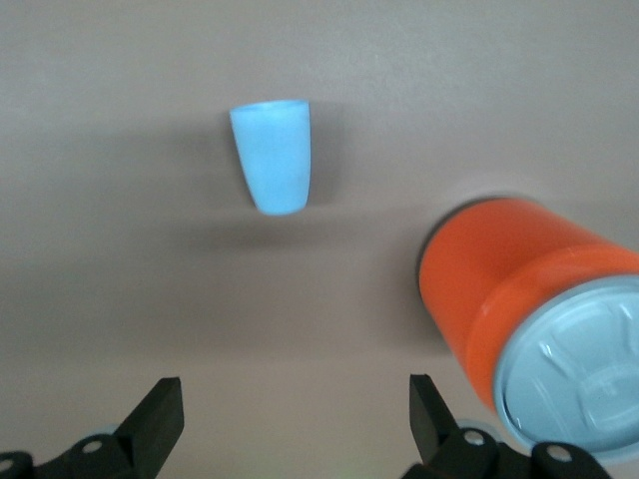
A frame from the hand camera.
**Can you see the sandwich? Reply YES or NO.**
NO

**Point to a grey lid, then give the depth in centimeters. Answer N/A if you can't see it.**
(574,364), 27.2 centimeters

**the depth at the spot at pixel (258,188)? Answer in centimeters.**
39.2

